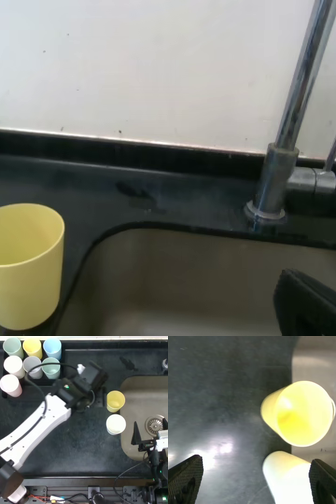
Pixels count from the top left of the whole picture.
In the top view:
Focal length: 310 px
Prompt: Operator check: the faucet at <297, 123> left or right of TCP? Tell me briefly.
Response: That's right.

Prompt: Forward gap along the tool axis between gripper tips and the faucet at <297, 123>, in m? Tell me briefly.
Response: 0.276 metres more.

